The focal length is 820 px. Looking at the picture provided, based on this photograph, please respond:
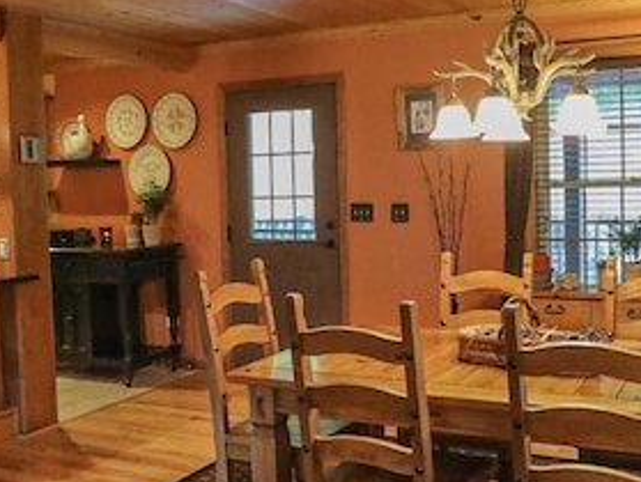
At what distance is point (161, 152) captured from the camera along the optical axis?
6267mm

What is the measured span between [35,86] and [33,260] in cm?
97

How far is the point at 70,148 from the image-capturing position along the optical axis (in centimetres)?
663

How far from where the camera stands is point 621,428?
1.89 m

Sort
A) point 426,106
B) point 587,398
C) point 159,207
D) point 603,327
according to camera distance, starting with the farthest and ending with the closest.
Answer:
point 159,207, point 426,106, point 603,327, point 587,398

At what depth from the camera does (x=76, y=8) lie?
4.73 m

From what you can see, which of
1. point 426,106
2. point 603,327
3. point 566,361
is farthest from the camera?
point 426,106

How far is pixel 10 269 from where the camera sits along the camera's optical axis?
186 inches

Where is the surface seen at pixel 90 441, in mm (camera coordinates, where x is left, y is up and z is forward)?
(1193, -1062, 4579)

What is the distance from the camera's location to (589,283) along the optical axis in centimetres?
462

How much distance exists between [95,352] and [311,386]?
4.12 metres

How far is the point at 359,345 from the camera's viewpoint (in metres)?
2.23

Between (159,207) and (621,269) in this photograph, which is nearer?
(621,269)

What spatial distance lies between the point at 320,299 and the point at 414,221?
91 centimetres

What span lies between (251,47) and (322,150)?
3.02ft

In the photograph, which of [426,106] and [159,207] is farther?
[159,207]

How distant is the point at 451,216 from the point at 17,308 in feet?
8.28

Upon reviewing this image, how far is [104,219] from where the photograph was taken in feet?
21.9

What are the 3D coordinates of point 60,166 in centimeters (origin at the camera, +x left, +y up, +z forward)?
(203, 60, 682)

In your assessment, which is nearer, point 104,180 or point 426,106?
point 426,106

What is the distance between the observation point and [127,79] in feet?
21.1

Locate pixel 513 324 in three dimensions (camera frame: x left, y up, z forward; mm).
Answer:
(-475, -205, 1964)

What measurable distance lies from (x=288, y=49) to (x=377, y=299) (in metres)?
1.81
